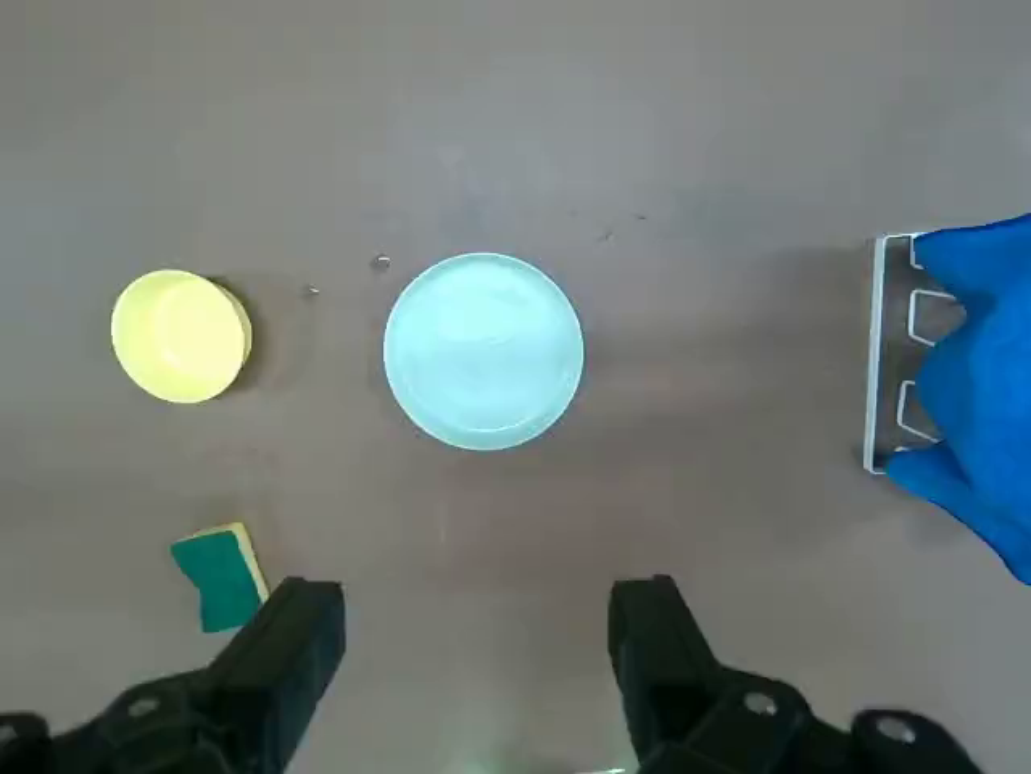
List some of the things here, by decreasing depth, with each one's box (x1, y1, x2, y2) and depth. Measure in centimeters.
green sponge: [171, 522, 269, 632], 61.7 cm
light blue plate: [383, 253, 585, 452], 58.9 cm
yellow cup: [111, 269, 253, 403], 58.8 cm
blue cloth: [888, 214, 1031, 584], 43.5 cm

